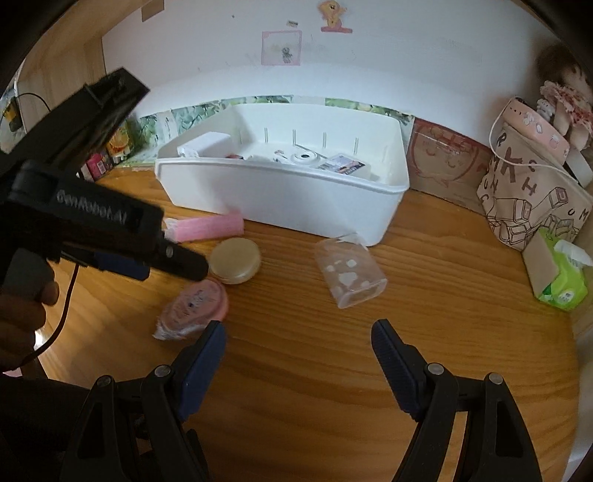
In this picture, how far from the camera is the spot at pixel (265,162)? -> Approximately 19 cm.
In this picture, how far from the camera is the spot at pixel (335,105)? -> Approximately 32 cm.
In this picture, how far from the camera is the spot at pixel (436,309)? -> Approximately 20 cm.
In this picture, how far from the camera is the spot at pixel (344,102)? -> Approximately 31 cm.
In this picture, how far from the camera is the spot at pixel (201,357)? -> Approximately 8 cm.
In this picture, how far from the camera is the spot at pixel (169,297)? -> Approximately 21 cm.
